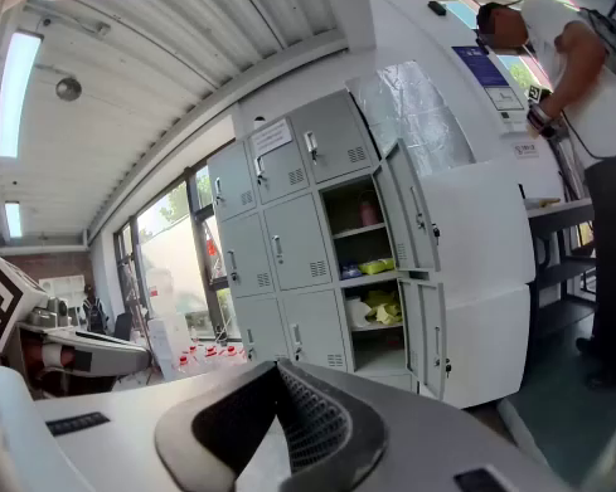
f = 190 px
Next: the spot at pixel (140,170) or the open locker doors at (408,210), which is closer to the camera? Answer in JSON. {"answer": "open locker doors at (408,210)"}
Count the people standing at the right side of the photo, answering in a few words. One person
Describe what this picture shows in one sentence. A gripper's dark jaws point toward a bank of grey metal lockers, some of them open with items inside, in a bright room with windows on the left and a person standing on the right.
closer to camera: the spot at pixel (141,213) or the spot at pixel (202,237)? Answer in JSON. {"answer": "spot at pixel (202,237)"}
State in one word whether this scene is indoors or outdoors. Indoors
